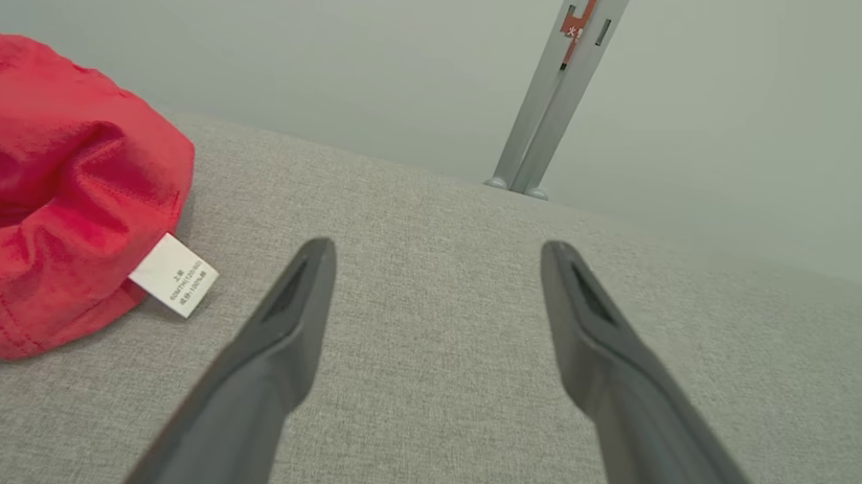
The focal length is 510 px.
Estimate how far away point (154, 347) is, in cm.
22.4
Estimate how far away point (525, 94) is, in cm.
71.1
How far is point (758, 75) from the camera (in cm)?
69.3
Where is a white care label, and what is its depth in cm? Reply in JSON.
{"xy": [174, 273], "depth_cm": 23.3}
